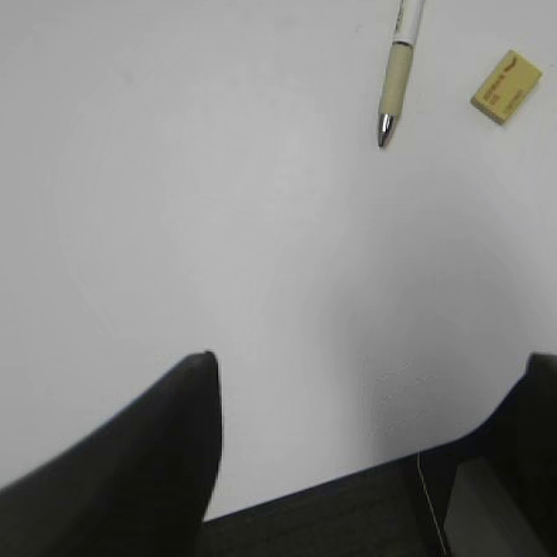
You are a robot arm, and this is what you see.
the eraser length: 0.033 m
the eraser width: 0.021 m
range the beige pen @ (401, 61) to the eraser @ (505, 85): 0.052 m
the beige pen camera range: 0.305 m
